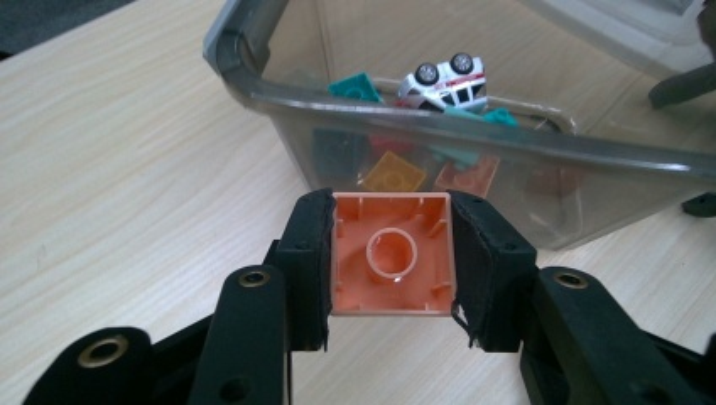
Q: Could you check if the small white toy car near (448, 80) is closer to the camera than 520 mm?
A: Yes
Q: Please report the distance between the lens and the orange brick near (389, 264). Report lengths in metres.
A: Roughly 0.100 m
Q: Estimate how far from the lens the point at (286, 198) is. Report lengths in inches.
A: Roughly 10.6 in
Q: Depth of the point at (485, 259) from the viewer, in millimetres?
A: Roughly 77 mm
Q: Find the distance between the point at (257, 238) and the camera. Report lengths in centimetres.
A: Roughly 25.5 cm
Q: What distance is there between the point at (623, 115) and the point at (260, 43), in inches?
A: Roughly 11.4 in
